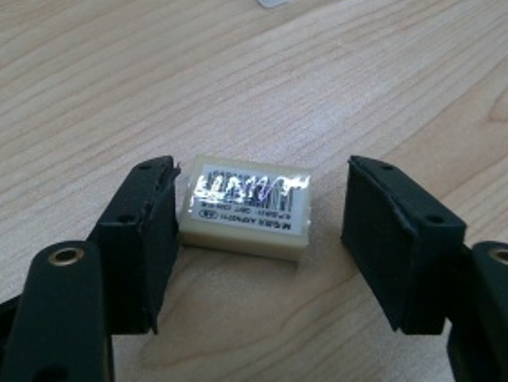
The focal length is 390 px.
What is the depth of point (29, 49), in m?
0.146
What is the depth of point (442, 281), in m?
0.068
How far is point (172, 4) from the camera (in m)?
0.158
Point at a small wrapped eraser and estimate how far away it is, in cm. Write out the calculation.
Position in the image: (246, 209)
Edges: (186, 198), (309, 216)
Span in the image = √((309 - 186)² + (216 - 198)²) = 124 px
Real span ≈ 3.2 cm
Distance = focal length · real span / span in the image = 390 · 3.2 / 124 = 10.1 cm
